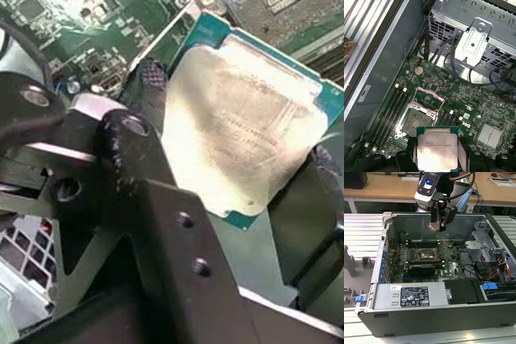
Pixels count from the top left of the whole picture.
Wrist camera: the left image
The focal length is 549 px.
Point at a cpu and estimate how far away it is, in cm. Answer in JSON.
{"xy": [251, 132], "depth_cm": 14.3}
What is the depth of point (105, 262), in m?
0.09
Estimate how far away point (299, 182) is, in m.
0.15
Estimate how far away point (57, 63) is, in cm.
32.8
